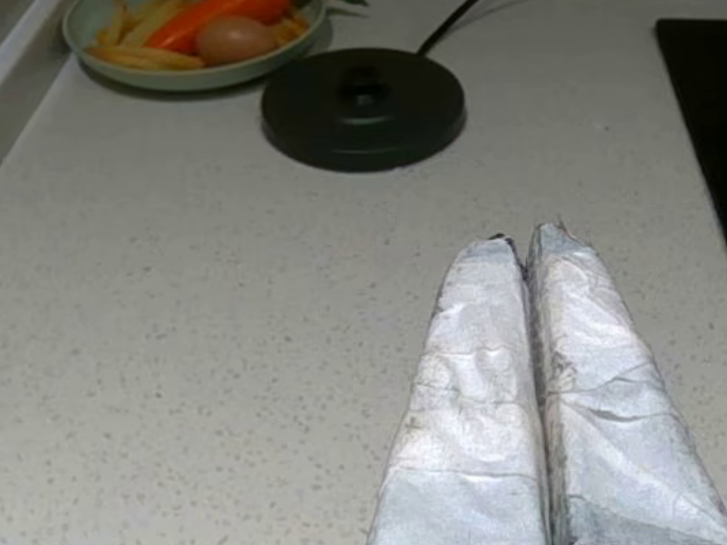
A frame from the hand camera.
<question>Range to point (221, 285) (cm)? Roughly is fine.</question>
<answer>51</answer>
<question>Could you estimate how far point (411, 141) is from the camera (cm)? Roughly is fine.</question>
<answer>58</answer>
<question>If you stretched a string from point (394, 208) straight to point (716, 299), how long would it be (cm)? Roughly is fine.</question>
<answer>20</answer>
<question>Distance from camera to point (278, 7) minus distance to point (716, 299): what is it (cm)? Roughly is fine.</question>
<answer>23</answer>
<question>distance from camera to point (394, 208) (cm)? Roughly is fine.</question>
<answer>55</answer>
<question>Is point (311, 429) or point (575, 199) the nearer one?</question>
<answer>point (311, 429)</answer>
